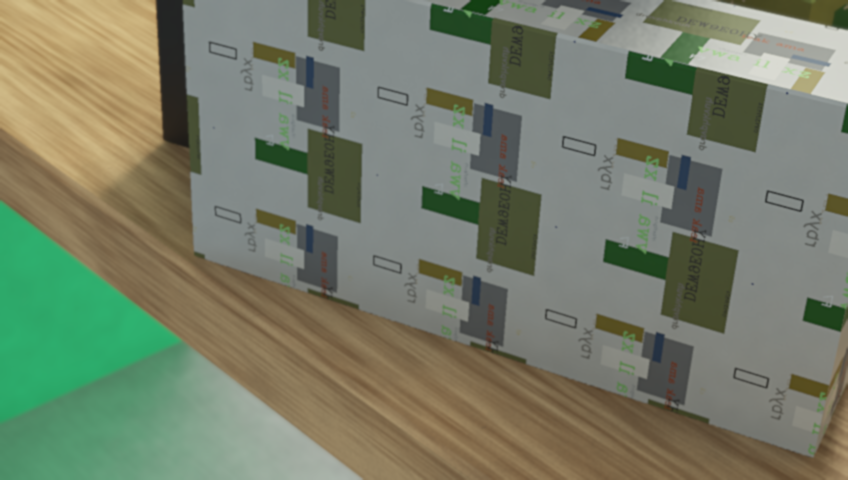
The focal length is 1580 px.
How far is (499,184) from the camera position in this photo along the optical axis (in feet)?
1.292

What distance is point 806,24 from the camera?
14.84 inches

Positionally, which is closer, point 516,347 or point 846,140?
point 846,140

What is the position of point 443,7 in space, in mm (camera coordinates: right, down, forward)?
(5, -56, 378)

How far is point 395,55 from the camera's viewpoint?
1.280 feet

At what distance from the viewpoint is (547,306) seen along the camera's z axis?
40.5cm

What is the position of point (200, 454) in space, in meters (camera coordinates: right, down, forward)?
(-0.226, 0.217, 1.595)

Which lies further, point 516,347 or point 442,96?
point 516,347

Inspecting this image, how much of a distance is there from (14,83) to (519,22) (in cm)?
23.8

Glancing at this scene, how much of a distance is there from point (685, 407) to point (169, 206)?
17.2cm

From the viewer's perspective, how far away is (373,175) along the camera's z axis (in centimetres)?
41.1

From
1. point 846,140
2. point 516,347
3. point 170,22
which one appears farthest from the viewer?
point 170,22

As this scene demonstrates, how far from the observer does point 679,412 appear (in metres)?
0.401

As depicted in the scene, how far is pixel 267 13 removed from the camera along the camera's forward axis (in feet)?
1.319

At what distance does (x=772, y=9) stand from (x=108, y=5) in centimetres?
24.8

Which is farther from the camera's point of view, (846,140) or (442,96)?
(442,96)

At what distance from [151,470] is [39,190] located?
3.618 feet

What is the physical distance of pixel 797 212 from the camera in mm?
359

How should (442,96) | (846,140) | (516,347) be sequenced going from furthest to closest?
(516,347) > (442,96) > (846,140)

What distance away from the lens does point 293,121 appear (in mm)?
415

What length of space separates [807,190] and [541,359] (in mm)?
91

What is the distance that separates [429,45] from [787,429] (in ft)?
0.423

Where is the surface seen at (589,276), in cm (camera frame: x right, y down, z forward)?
(4.1, 0.9, 39.4)
